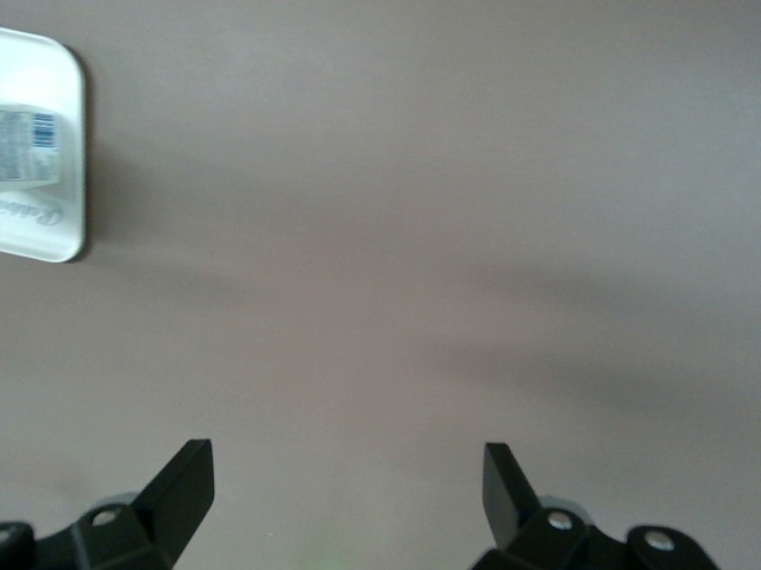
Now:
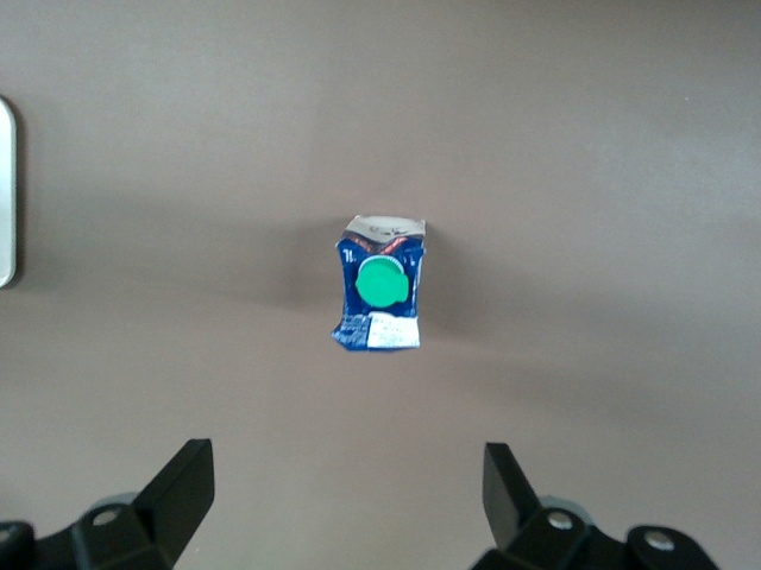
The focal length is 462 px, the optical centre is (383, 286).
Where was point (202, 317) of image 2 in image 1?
[284, 292]
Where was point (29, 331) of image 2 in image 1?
[97, 307]
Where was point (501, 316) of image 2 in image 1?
[616, 290]
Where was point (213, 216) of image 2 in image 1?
[299, 180]
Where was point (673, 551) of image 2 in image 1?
on the gripper
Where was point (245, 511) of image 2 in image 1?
[324, 495]
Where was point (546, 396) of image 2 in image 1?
[660, 377]
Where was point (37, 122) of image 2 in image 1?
[106, 76]
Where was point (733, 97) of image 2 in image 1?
out of view
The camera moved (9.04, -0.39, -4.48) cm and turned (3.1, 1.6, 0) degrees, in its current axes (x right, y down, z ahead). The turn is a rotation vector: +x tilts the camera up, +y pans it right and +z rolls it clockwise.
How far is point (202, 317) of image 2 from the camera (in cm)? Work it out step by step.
Match in image 1: (284, 292)
Lens distortion: small
Without the rotation = (284, 292) rotated by (-3.1, -1.6, 0) degrees = (270, 317)
Shift in x = 270 - 202 = 68 px
Pixels from centre = 270 - 383 = -113 px
Depth = (focal length * move right - pixels from centre * move ahead) / shift = (462 * 9.04 - (-113) * (-4.48)) / 68 = (4176.48 - 506.24) / 68 = 3670.24 / 68 = 54.0 cm
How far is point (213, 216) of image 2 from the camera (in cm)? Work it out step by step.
Match in image 1: (299, 180)
Lens distortion: small
Without the rotation = (299, 180) rotated by (-3.1, -1.6, 0) degrees = (287, 206)
Shift in x = 287 - 213 = 74 px
Pixels from centre = 287 - 383 = -96 px
Depth = (focal length * move right - pixels from centre * move ahead) / shift = (462 * 9.04 - (-96) * (-4.48)) / 74 = (4176.48 - 430.08) / 74 = 3746.4 / 74 = 50.6 cm
